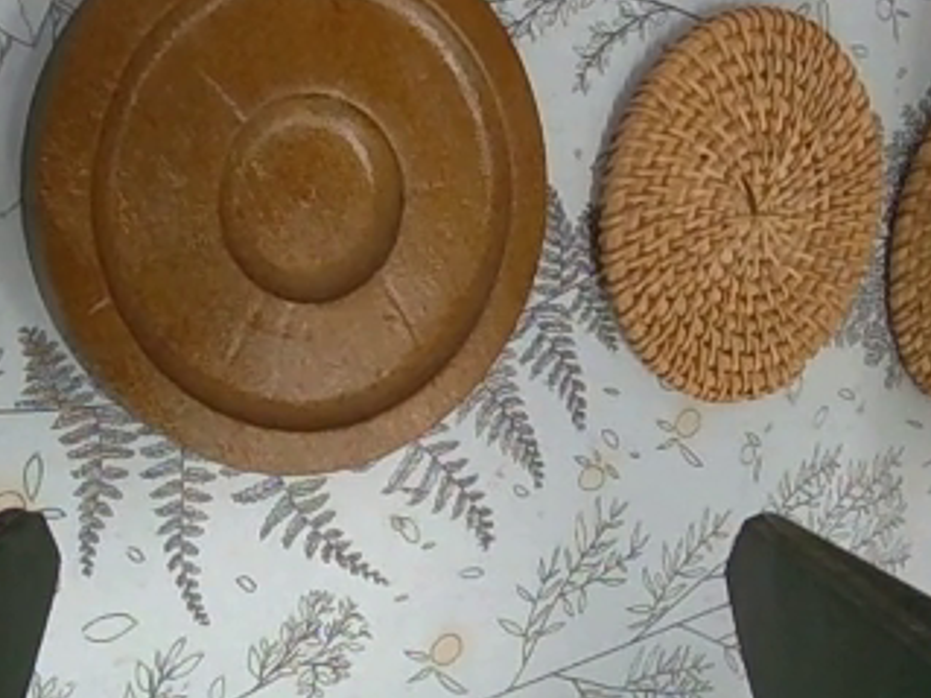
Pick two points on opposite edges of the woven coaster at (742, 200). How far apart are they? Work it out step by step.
Physical size ≈ 9.7 cm
Opposite edges: (741, 10), (741, 398)
Size in the image = 398 - 10 = 388 px
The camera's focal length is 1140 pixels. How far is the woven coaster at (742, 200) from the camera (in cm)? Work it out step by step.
Depth = focal length · physical size / size in the image = 1140 · 9.7 / 388 = 28.5 cm
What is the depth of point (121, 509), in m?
0.220
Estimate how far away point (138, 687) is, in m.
0.228
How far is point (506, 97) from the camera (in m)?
0.237
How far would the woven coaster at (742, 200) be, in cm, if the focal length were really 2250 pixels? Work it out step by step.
Depth = focal length · physical size / size in the image = 2250 · 9.7 / 388 = 56.2 cm
